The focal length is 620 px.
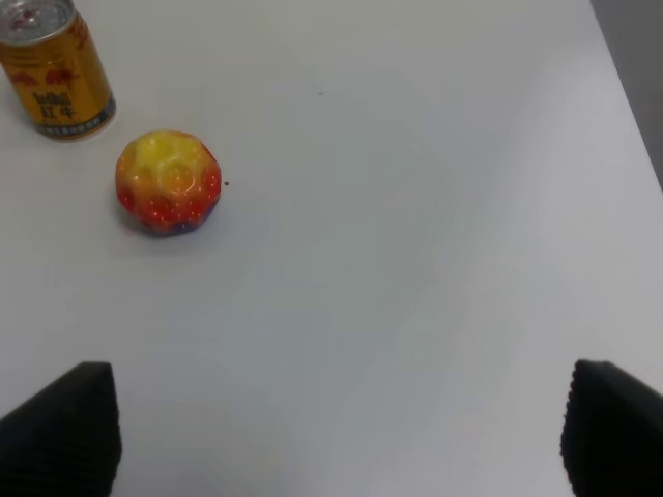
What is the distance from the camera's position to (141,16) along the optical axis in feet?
1.708

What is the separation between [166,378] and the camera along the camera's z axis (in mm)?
327

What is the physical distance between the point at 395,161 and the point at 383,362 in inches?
5.84

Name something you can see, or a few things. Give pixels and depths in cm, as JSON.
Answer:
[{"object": "round red-and-yellow fruit-like ball", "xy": [167, 181], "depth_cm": 34.2}, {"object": "gold drink can", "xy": [55, 76], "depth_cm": 37.8}]

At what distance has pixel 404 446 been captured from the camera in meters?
0.305

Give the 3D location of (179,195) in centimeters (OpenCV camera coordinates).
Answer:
(-8.3, -3.2, 34.5)

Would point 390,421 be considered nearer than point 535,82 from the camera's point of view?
Yes

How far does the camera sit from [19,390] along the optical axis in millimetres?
323

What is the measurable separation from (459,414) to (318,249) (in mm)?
126

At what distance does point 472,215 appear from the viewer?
389 mm

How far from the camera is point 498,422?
31.2cm

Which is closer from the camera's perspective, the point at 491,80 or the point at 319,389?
the point at 319,389

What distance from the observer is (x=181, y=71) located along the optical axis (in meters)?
0.476

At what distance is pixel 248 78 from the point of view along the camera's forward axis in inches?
18.55

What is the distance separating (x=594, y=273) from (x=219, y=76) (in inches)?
11.74

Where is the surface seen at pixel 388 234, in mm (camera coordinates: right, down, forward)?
(37, -11, 381)

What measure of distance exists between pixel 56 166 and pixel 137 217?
10.3cm
